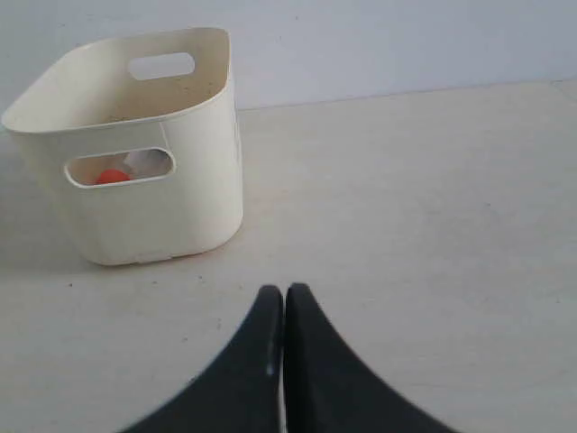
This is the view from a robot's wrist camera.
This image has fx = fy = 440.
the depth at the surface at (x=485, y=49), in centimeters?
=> 63
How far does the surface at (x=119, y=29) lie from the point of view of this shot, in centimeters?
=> 61
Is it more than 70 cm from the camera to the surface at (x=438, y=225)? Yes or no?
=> no
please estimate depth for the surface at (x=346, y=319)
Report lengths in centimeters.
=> 34
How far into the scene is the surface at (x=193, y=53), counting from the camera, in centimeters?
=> 52
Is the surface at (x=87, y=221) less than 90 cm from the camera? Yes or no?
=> yes
